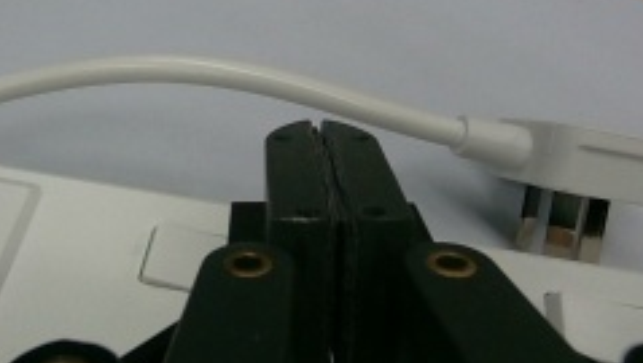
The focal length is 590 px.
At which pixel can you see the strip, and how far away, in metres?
(84, 280), 0.124 metres

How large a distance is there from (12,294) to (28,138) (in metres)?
0.06

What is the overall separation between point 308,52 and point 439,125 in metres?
0.07

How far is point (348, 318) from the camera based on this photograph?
0.08 m

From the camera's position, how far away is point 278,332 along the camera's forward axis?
62mm

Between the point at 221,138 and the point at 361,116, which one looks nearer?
the point at 361,116

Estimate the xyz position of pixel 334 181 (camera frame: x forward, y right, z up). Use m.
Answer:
(0.091, 0.002, 0.000)

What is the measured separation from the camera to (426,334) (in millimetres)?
69

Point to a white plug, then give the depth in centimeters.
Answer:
(590, 173), 14.2 centimeters

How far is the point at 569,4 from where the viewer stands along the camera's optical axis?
0.22 m

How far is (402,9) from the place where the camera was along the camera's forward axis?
21.1 cm

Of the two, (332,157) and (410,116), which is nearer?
(332,157)

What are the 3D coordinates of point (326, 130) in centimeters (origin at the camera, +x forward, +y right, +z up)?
(10.8, 0.1, 1.0)

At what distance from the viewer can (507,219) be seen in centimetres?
17.2

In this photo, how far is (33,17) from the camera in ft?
0.63

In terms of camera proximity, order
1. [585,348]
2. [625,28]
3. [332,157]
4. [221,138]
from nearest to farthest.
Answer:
[332,157] < [585,348] < [221,138] < [625,28]

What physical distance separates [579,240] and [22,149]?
6.19 inches

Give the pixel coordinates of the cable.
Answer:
(33, 84)

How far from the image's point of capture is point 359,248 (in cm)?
7.9

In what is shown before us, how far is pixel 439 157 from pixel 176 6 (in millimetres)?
105
